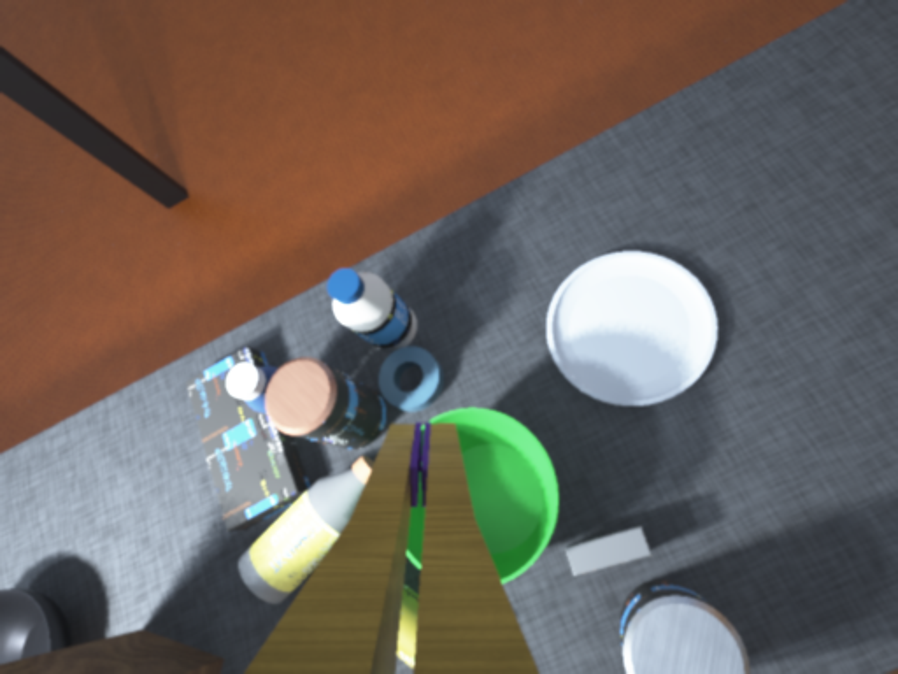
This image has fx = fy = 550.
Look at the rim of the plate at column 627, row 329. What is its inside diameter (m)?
0.14
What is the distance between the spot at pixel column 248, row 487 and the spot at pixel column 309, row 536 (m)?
0.10
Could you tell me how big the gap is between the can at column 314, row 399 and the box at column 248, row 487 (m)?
0.04
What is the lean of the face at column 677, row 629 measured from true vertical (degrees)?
90
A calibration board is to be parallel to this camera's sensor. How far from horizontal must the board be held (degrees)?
23
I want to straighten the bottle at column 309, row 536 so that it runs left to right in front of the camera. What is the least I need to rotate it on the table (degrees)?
43
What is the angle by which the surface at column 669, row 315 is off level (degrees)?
0
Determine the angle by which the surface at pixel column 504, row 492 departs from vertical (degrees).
90
